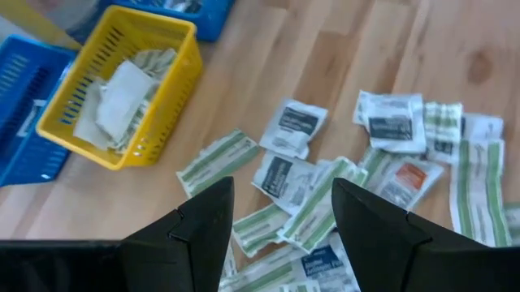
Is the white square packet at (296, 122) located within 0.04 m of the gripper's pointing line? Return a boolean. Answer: true
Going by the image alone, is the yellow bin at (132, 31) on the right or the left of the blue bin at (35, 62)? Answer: right
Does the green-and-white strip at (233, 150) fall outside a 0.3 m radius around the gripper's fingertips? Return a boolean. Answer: false
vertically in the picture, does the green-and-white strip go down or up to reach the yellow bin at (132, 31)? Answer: up
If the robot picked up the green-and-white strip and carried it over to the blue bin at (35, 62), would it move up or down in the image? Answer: up
